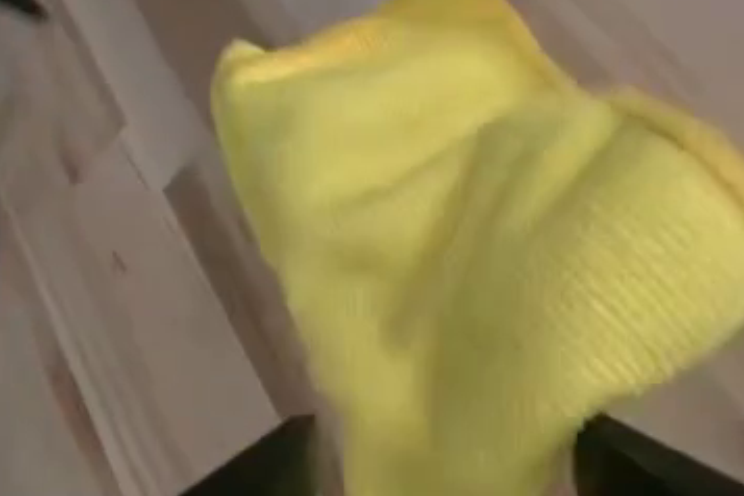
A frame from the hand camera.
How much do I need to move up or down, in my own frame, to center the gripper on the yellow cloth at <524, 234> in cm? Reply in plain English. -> Go 3.0 cm up.
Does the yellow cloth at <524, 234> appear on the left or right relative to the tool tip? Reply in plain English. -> That's right.
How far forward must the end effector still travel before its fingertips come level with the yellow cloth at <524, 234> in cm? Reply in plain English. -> Around 2.0 cm to go.
